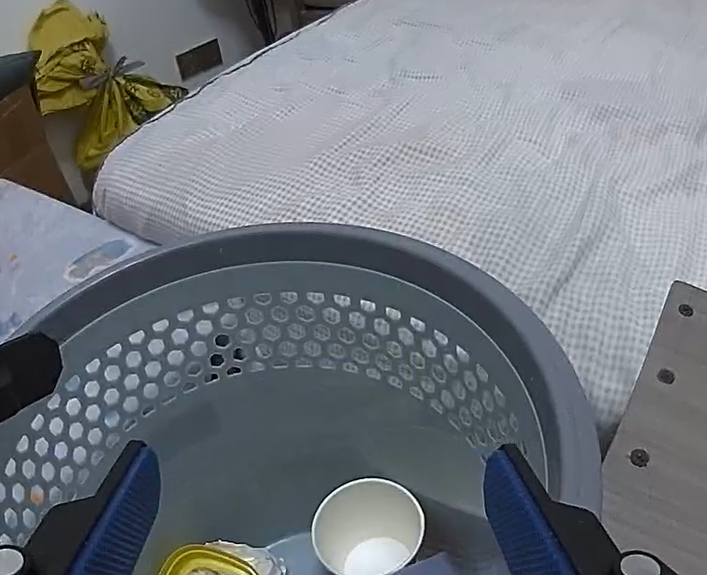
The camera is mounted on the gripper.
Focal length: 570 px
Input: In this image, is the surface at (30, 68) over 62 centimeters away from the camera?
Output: yes
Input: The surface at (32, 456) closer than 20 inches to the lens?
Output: yes
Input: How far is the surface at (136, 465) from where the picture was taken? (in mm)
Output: approximately 100 millimeters
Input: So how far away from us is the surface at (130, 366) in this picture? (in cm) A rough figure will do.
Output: approximately 29 centimeters
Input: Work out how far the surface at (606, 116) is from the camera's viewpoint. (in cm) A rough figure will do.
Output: approximately 55 centimeters
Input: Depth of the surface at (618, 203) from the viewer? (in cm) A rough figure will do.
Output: approximately 44 centimeters
